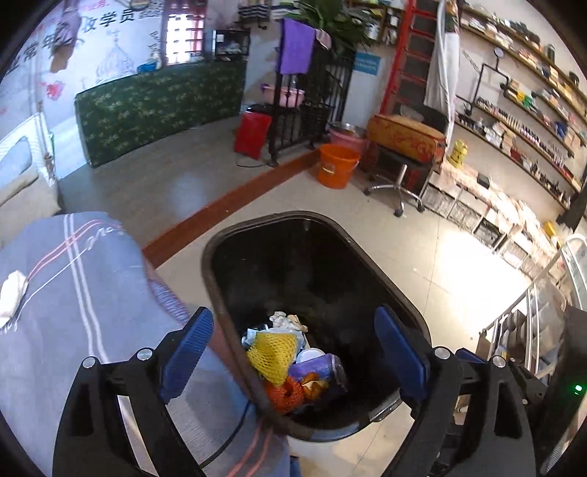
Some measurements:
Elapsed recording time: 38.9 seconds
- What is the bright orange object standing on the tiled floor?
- It is a bucket.
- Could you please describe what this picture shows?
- The picture shows a robotic gripper above a black bin containing a few crumpled, colourful items, beside a surface covered in blue striped fabric in a room with wall shelves and a tiled floor.
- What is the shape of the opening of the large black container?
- A rounded oval
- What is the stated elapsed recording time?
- The stated elapsed recording time is 38.9 seconds.
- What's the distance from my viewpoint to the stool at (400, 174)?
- About 1.44 m
